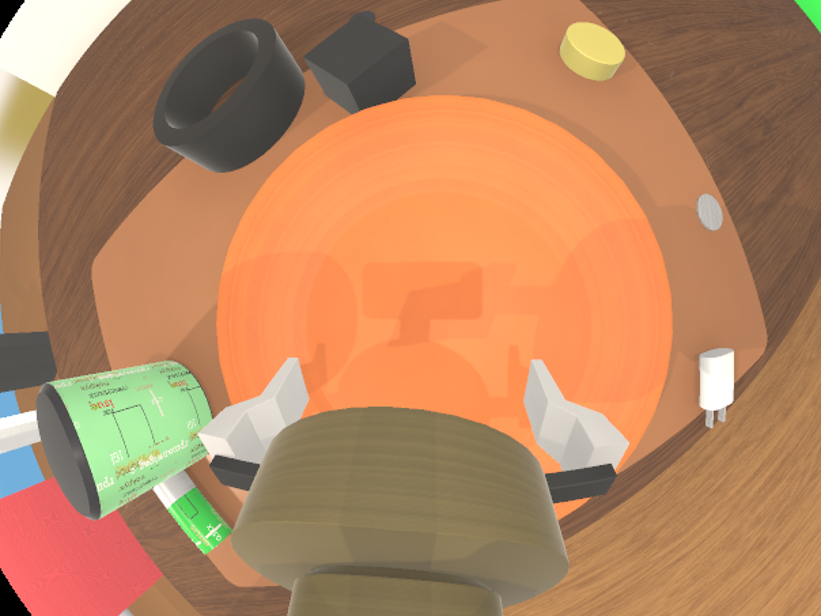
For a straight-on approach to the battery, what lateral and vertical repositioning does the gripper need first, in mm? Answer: left: 167 mm; down: 109 mm
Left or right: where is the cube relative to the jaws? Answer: left
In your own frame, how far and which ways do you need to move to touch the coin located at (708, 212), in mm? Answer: right: 192 mm; up: 70 mm; forward: 65 mm
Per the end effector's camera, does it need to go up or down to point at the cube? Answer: up
